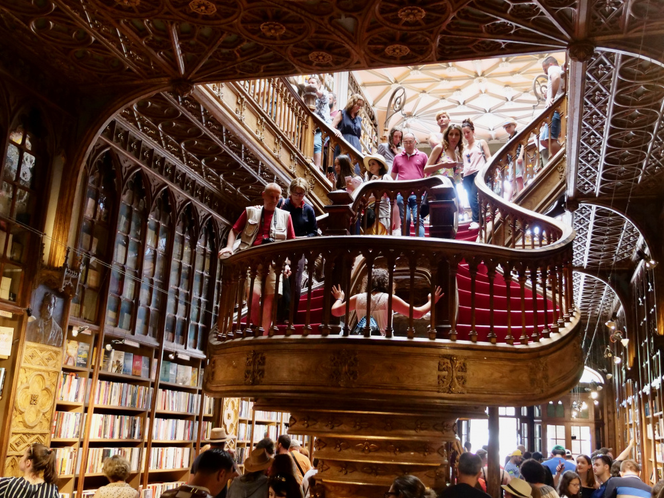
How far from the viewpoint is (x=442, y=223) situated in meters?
4.76

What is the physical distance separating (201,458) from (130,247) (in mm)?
4995

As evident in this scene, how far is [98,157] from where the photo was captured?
6669mm

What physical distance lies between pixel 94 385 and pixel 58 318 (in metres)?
0.91

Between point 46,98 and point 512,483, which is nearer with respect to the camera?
point 512,483

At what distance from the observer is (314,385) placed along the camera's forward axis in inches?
157

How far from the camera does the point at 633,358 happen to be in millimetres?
11221

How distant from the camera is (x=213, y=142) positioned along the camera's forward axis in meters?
7.34

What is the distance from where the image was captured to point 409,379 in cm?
389

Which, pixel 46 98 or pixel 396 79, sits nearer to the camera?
pixel 46 98

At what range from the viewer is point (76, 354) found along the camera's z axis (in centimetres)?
639

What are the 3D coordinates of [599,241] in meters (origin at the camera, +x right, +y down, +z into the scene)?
(4.07, -0.11, 9.87)

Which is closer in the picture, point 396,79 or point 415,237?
point 415,237

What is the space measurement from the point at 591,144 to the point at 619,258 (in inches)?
184

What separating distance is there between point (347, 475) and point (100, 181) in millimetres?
4044

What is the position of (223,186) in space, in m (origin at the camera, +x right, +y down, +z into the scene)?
(-1.41, -0.81, 8.61)

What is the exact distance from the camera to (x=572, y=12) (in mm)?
4680

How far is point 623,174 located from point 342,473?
4.92 meters

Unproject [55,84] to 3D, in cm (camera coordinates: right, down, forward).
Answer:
(-253, -151, 610)

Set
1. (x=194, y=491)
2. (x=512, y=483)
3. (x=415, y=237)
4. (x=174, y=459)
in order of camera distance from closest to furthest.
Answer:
(x=194, y=491) < (x=512, y=483) < (x=415, y=237) < (x=174, y=459)

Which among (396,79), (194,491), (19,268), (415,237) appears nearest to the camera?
(194,491)

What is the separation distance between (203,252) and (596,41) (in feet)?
18.3

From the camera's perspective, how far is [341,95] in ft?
47.5
